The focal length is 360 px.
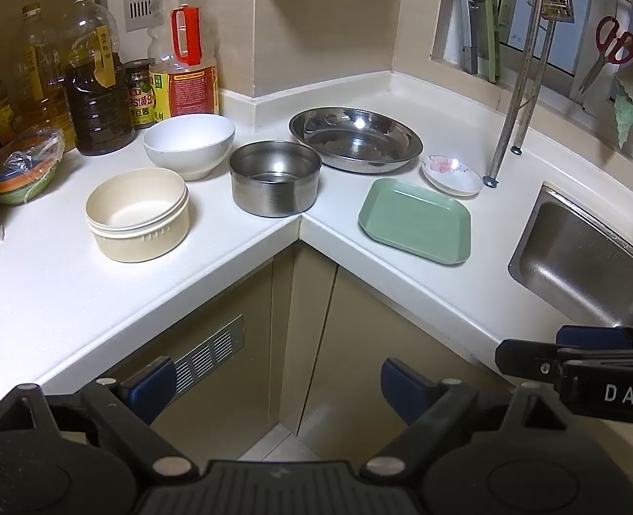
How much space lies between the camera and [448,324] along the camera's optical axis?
356mm

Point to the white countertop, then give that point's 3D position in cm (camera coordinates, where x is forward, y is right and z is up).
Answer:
(44, 297), at (29.7, -27.6, -3.8)

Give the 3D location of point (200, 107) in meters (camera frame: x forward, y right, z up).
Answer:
(0.527, -0.180, 0.240)

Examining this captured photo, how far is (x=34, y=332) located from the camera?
26.5cm

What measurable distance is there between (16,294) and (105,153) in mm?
304

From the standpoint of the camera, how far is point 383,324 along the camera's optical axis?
45.1 centimetres

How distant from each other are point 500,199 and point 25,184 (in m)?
0.708

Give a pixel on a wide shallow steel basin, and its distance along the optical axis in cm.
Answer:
(356, 139), 58.8 cm

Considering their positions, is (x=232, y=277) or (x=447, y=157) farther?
(x=447, y=157)

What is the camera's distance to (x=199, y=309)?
0.396 metres

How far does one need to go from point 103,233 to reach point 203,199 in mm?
145

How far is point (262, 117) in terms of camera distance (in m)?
0.580

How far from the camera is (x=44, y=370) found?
24.1cm

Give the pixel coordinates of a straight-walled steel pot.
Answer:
(275,178)

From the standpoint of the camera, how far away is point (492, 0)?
0.586 metres

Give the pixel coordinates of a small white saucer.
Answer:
(452, 175)

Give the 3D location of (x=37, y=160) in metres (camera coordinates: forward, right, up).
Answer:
(0.374, -0.369, 0.138)

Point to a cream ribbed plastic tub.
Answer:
(138,213)

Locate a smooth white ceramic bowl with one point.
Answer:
(189, 145)

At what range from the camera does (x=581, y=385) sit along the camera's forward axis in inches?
4.44

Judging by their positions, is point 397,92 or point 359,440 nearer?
point 359,440

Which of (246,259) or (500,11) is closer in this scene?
(246,259)

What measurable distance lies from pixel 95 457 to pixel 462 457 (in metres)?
0.071
